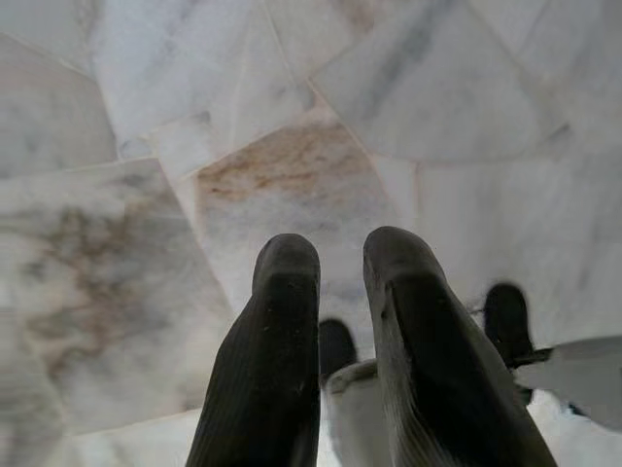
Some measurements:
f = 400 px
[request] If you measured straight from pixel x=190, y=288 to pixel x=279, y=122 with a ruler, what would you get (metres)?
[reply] approximately 0.313m
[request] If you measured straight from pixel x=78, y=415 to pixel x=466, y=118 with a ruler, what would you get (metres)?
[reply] approximately 0.807m
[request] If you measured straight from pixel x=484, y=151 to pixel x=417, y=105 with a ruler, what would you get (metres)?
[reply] approximately 0.139m
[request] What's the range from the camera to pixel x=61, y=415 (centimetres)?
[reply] approximately 62.5cm
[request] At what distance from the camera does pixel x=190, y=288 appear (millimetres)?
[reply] approximately 642mm
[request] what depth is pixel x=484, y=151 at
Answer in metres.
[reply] approximately 0.671m
